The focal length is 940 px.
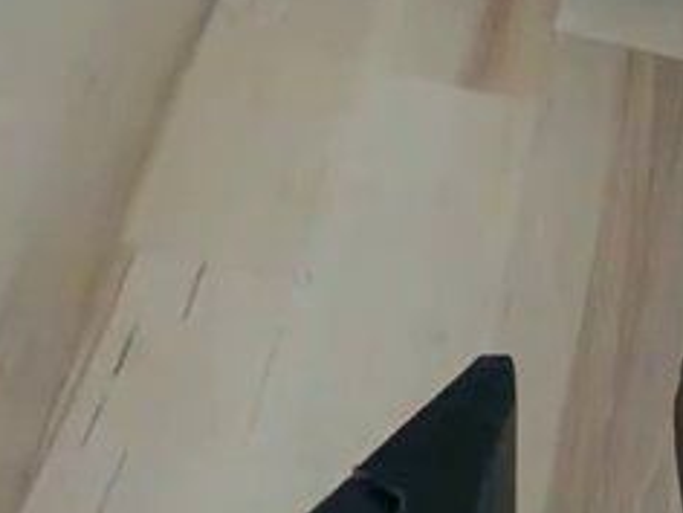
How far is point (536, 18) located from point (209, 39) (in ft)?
0.30

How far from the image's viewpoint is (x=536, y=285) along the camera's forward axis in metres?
0.23

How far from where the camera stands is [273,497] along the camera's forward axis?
0.695 ft

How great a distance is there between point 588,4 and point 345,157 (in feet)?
0.29

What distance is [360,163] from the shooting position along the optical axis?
24.5 cm

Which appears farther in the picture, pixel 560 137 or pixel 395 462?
pixel 560 137

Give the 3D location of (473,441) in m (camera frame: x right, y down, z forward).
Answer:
(0.012, 0.016, 0.081)

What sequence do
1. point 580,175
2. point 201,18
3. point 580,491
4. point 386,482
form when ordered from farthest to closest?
1. point 201,18
2. point 580,175
3. point 580,491
4. point 386,482

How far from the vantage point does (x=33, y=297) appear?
23.3cm

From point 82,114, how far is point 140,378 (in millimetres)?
72

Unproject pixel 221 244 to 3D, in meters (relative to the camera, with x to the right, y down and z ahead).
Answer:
(-0.028, -0.003, 0.237)

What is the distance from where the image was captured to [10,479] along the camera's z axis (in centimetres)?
21.6

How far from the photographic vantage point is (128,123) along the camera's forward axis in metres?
0.25

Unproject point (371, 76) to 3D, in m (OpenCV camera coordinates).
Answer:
(0.009, -0.049, 0.256)

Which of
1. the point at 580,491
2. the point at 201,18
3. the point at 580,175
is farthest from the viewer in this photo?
the point at 201,18

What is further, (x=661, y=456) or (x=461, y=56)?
(x=461, y=56)

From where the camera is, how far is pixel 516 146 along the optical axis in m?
0.25

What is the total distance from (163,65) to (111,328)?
2.88 inches

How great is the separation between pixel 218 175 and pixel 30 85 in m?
0.06

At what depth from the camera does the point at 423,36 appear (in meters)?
0.26

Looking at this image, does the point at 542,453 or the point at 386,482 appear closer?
the point at 386,482

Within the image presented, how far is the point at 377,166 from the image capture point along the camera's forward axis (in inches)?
9.64

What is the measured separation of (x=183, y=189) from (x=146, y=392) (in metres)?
0.05
